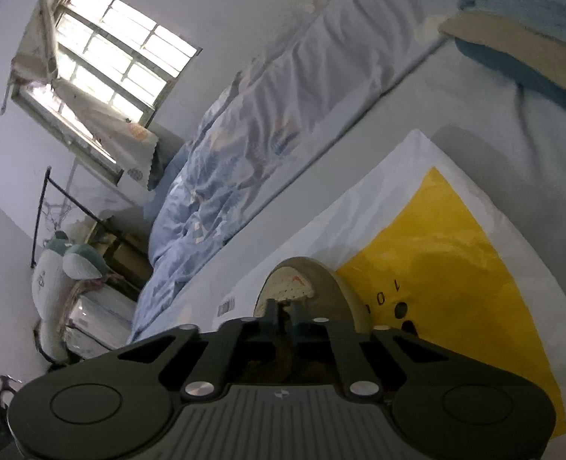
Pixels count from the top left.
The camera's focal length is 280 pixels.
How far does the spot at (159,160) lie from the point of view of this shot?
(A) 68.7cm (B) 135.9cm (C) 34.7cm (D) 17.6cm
B
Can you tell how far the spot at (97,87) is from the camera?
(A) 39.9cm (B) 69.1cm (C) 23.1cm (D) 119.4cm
D
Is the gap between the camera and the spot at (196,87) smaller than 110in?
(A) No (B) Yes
B
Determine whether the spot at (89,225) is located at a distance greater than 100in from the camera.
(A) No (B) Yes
A
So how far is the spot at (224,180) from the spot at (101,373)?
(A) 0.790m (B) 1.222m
A
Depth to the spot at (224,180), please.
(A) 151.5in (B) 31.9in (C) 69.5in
B
